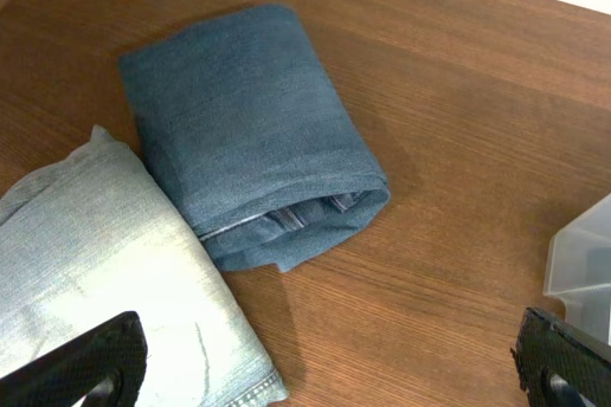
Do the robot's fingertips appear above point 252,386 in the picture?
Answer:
Yep.
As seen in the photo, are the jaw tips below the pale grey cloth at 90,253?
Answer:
Yep.
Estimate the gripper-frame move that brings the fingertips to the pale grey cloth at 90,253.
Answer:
18.4 cm left, 9.4 cm down, 16.8 cm forward.
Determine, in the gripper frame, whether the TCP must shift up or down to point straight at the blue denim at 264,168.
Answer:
Down.
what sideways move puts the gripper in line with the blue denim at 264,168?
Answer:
5.7 cm left.
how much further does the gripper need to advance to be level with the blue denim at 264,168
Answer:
Approximately 22.0 cm.
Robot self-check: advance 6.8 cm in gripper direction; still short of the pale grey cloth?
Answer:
Yep.
